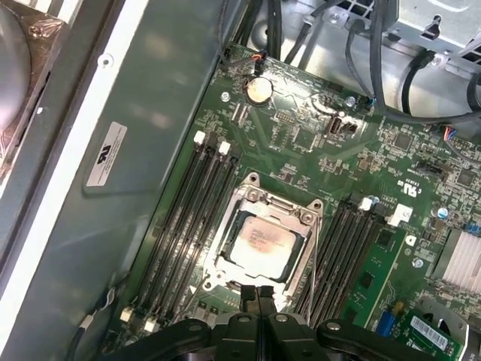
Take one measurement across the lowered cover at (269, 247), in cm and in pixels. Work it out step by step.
Physical size ≈ 7.7 cm
Endpoints: (218, 226), (307, 263)
Size in pixels = sqrt((307 - 218)^2 + (263 - 226)^2) = 96 px
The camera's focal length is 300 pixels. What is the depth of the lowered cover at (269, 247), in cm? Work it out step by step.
Distance = focal length * physical size / size in pixels = 300 * 7.7 / 96 = 24.1 cm
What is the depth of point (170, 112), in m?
0.191
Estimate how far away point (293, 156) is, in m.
0.240
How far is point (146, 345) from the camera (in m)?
0.093
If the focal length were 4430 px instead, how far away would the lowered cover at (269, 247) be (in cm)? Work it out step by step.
Distance = focal length * physical size / size in pixels = 4430 * 7.7 / 96 = 355.3 cm
